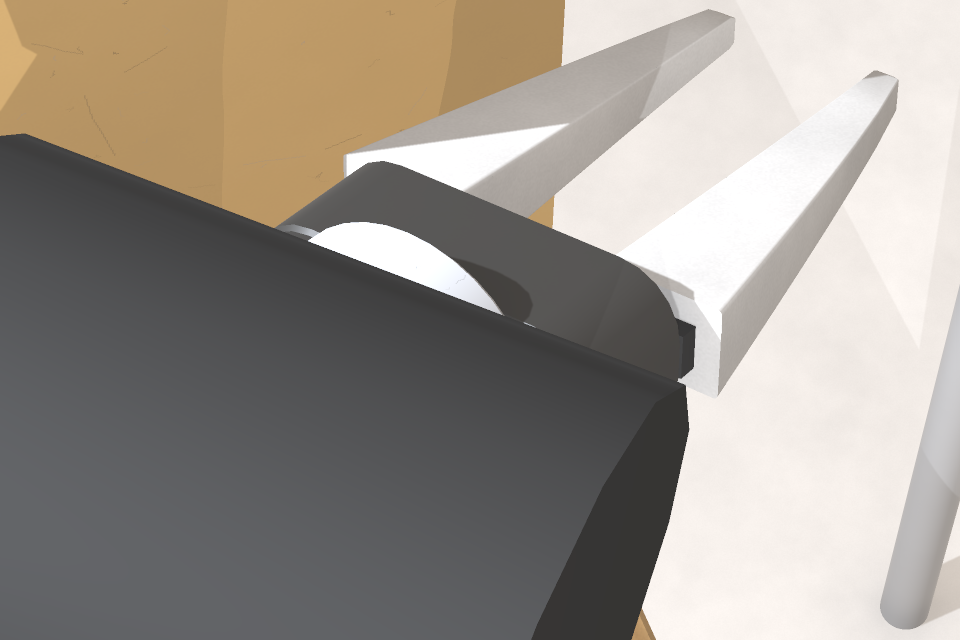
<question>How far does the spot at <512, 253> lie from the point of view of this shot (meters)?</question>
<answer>Depth: 0.740m.</answer>
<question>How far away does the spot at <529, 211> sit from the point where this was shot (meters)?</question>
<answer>Close to 0.805m.</answer>
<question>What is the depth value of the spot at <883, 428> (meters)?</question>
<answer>I'd estimate 2.012m.</answer>
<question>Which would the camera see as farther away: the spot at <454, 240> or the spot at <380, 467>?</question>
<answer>The spot at <454, 240>, it's more distant.</answer>
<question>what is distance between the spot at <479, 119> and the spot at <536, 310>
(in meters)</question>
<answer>About 0.095m apart.</answer>
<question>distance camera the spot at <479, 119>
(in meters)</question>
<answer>0.806m, roughly.</answer>
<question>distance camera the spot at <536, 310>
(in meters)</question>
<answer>It's about 0.723m away.</answer>
